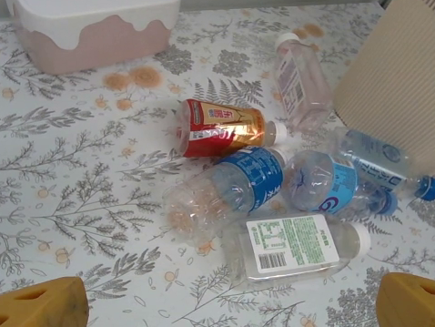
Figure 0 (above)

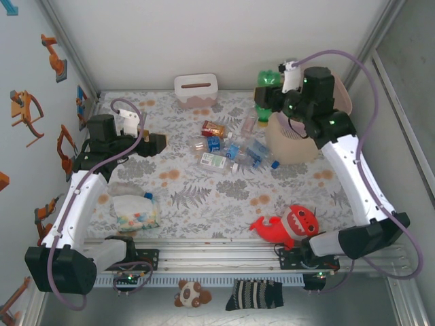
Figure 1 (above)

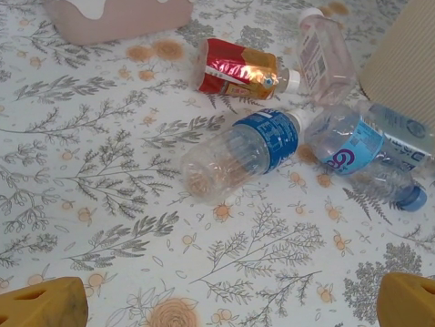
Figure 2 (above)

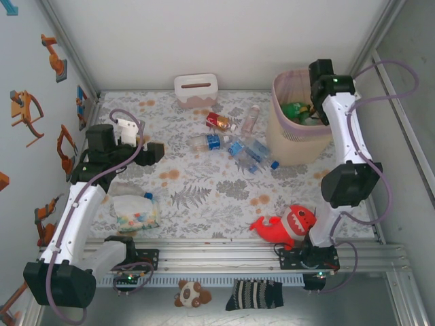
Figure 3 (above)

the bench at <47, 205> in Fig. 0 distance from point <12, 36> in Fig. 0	24.1cm
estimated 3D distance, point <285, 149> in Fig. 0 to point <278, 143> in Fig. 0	4.4cm
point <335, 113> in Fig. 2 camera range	40.2cm
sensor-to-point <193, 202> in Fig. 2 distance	37.5cm
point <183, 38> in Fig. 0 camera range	54.3cm
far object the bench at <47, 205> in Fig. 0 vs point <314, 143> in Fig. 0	point <314, 143> in Fig. 0
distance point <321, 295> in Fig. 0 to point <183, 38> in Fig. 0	40.3cm
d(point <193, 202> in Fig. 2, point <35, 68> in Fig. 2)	24.1cm
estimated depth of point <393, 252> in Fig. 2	40.5cm
